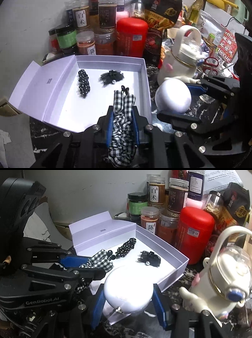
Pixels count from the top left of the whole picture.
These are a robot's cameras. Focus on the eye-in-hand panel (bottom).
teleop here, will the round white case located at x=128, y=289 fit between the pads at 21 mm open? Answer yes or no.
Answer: no
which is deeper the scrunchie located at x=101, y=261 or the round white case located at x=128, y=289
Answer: Looks like the scrunchie.
